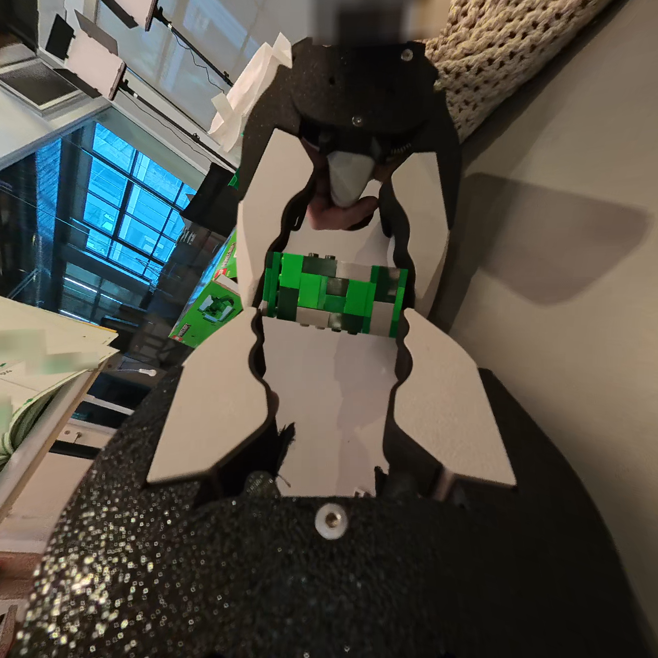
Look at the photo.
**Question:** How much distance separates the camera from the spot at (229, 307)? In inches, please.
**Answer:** 20.5

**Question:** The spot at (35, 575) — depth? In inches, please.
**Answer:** 60.3

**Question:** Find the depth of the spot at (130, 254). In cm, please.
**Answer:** 468.4

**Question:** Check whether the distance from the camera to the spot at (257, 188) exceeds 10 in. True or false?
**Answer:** false

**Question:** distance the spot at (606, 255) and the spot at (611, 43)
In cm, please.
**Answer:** 14.2

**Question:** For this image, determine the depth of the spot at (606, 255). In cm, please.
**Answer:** 10.6

